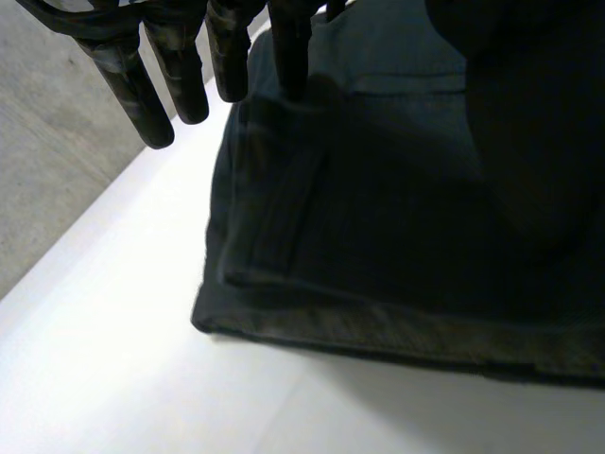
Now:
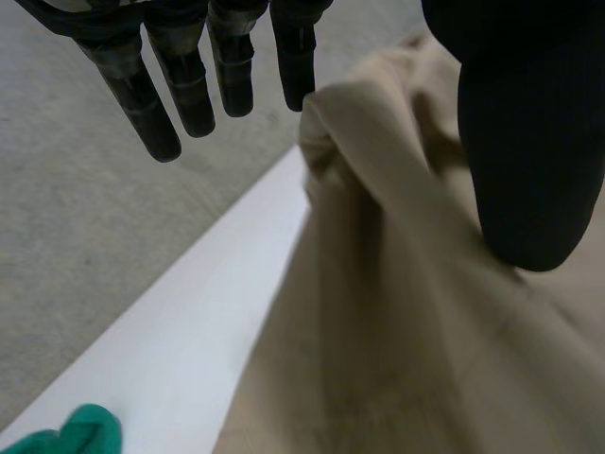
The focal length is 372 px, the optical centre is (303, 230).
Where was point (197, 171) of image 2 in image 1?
[69, 130]
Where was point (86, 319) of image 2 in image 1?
out of view
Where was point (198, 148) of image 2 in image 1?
[67, 101]
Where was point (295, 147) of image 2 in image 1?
hidden
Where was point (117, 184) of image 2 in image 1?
out of view
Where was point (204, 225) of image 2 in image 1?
[90, 194]
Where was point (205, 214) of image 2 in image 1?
[89, 181]
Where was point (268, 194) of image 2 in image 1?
[157, 154]
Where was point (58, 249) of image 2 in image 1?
out of view
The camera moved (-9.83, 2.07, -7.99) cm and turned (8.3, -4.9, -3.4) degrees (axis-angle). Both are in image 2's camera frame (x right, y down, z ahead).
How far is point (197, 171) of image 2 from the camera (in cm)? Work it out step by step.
In image 1: (69, 130)
Lens distortion: small
With the camera's turn undone = (69, 130) rotated by (-8.3, 4.9, 3.4) degrees = (121, 178)
Shift in x = 121 - 197 = -76 px
Pixels from centre = 121 - 303 = -182 px
Depth = (focal length × move right - pixels from centre × move ahead) / shift = (372 × (-9.83) - (-182) × (-7.99)) / (-76) = (-3656.76 - 1454.18) / (-76) = -5110.94 / (-76) = 67.2 cm
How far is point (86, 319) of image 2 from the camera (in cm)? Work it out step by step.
In image 1: out of view, so can't triangulate
Depth ≈ 59.3 cm
